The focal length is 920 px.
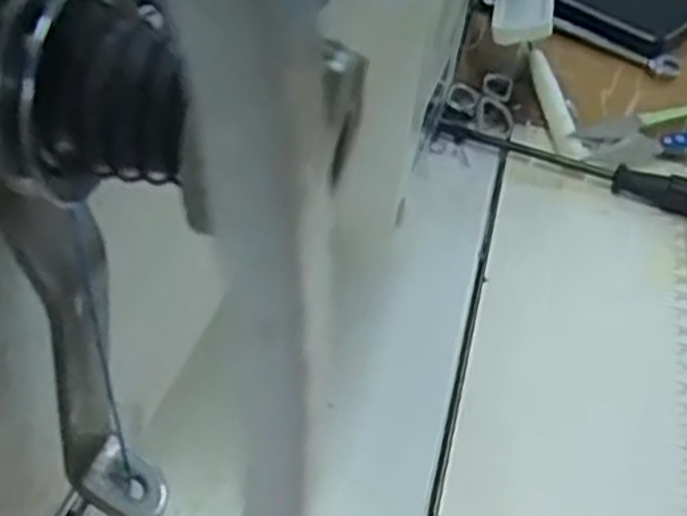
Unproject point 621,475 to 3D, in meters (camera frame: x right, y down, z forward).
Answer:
(0.092, 0.072, 0.304)

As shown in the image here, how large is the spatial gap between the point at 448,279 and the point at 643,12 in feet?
0.781

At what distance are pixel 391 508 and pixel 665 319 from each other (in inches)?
5.61

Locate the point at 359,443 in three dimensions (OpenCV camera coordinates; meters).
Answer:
(0.005, 0.061, 0.304)

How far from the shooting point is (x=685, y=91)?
0.484 metres

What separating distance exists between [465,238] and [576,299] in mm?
53

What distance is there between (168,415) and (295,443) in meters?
0.042

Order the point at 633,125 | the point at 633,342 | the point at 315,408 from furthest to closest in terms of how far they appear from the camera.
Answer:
the point at 633,125
the point at 633,342
the point at 315,408

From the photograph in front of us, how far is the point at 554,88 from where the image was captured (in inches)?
17.87

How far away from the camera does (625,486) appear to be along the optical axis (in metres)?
0.301

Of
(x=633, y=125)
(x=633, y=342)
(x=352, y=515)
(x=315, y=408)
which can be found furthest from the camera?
(x=633, y=125)

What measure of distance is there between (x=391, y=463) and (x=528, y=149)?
0.600 feet

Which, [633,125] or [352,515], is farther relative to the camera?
[633,125]

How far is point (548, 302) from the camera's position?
0.361 metres

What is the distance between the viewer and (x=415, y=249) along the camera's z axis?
0.376 m

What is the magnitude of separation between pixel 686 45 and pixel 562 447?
12.34 inches

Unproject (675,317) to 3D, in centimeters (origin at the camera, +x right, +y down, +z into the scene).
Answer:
(13.0, 2.3, 36.0)

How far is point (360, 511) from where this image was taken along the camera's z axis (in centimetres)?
28.4

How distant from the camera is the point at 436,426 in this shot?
31.6cm

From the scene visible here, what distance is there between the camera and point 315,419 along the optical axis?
30.8 cm

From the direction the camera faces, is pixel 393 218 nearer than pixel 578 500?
No

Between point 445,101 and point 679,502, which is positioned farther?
point 445,101

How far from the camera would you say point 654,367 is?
0.340m
